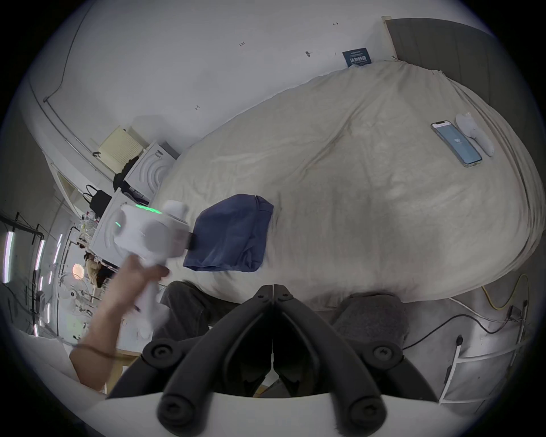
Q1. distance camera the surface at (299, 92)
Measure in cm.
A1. 67.2 cm

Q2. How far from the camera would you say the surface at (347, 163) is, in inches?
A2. 12.2 in

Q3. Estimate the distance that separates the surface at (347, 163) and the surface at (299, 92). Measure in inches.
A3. 25.6 in

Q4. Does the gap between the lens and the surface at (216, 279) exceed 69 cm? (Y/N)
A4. N

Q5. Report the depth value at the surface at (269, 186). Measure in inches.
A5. 15.6 in

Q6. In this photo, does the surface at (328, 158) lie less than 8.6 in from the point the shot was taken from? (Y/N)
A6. N

